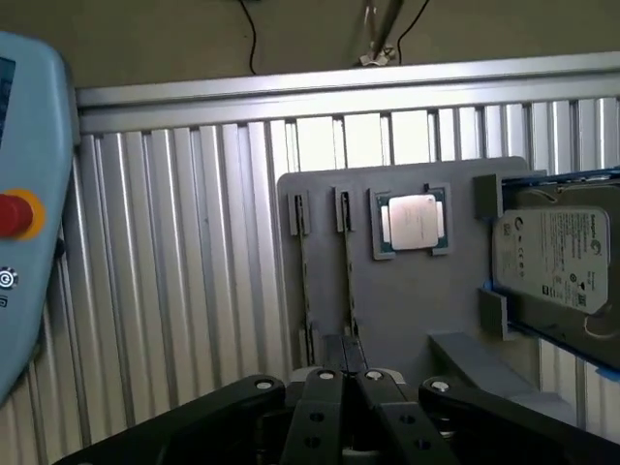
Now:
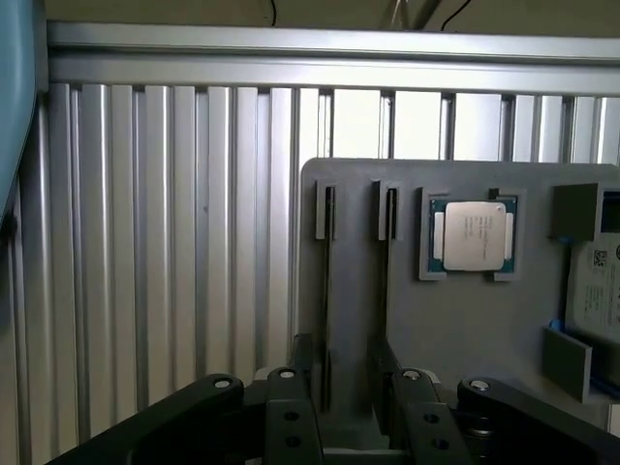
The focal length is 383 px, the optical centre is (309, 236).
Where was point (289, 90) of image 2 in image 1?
[261, 123]
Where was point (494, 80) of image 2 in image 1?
[419, 100]
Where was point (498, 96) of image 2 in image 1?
[424, 111]
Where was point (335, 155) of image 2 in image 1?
[301, 169]
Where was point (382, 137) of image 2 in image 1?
[337, 150]
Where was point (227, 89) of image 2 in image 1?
[214, 127]
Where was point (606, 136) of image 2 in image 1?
[513, 133]
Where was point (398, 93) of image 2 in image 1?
[346, 117]
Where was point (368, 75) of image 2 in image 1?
[320, 105]
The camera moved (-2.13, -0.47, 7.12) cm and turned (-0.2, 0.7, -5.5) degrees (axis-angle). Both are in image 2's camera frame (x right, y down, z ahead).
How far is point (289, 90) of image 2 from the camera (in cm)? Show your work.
Same point in image 1: (261, 123)
Lens distortion: small
Corrected for the turn = (261, 123) rotated by (0.2, -0.7, 5.5) degrees = (267, 117)
Parallax in y = 117 - 90 = 27 px
Pixels from centre = 117 - 236 = -119 px
Depth = (focal length * move down - pixels from centre * move ahead) / parallax = (383 * (-0.47) - (-119) * 7.12) / 27 = (-180.01 - (-847.28)) / 27 = 667.27 / 27 = 24.7 cm
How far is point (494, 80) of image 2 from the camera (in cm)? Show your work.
Same point in image 1: (419, 100)
Lens distortion: small
Corrected for the turn = (419, 100) rotated by (0.2, -0.7, 5.5) degrees = (427, 110)
Parallax in x = 427 - 494 = -67 px
Pixels from centre = 427 - 309 = 118 px
Depth = (focal length * move right - pixels from centre * move ahead) / parallax = (383 * (-2.13) - 118 * 7.12) / (-67) = (-815.79 - 840.16) / (-67) = -1655.95 / (-67) = 24.7 cm
